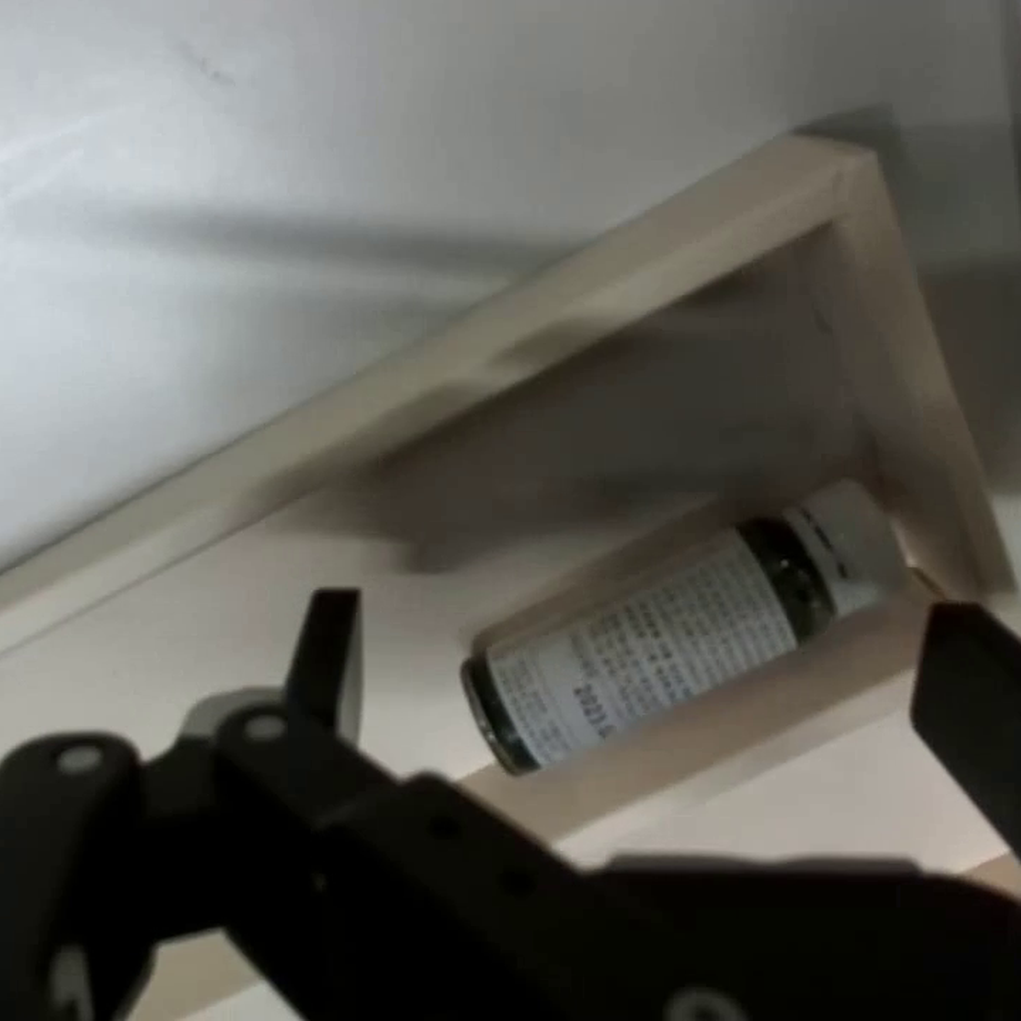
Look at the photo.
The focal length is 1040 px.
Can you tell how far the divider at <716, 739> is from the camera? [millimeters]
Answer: 194 millimetres.
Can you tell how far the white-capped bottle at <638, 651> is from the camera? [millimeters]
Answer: 181 millimetres.
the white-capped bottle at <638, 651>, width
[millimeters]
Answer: 23 millimetres.
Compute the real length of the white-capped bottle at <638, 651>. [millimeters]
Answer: 80 millimetres.
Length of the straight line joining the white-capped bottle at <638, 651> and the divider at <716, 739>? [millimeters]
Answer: 28 millimetres.
